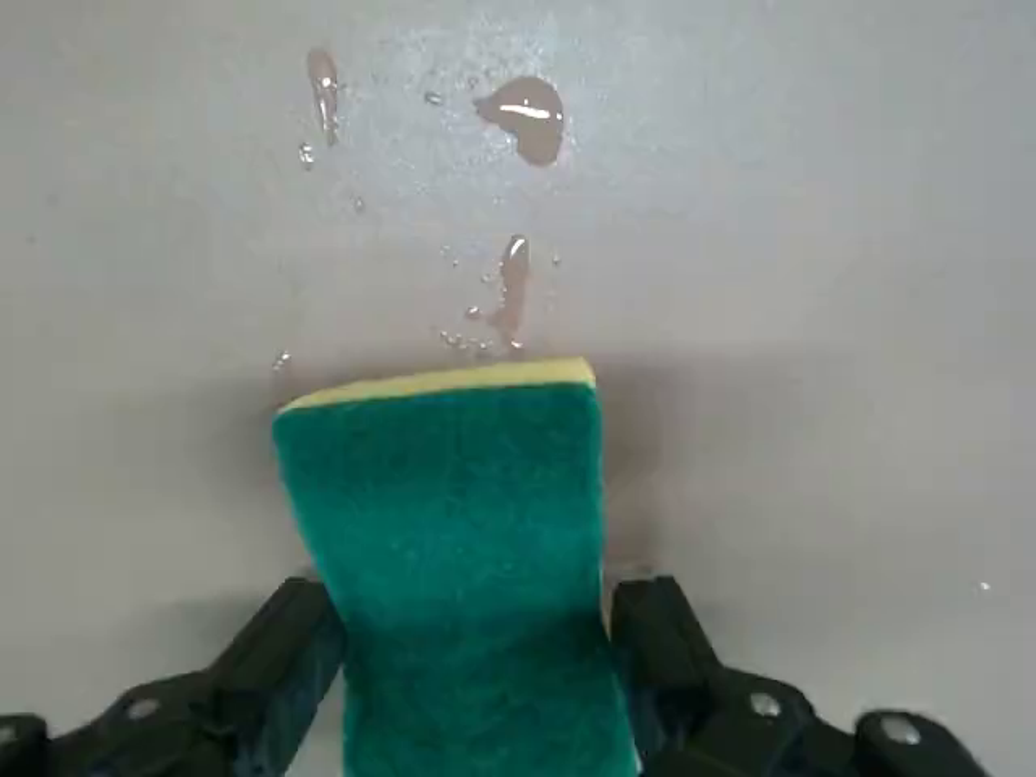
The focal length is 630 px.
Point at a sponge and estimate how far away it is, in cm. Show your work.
Pixel: (444, 489)
Edges: (331, 594), (599, 566)
Apparent size = √((599 − 331)² + (594 − 566)²) = 269 px
Actual size ≈ 5.8 cm
Depth = focal length × actual size ÷ apparent size = 630 × 5.8 ÷ 269 = 13.6 cm
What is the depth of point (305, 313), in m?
0.152
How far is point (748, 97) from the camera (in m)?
0.143
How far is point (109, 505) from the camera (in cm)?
16.1
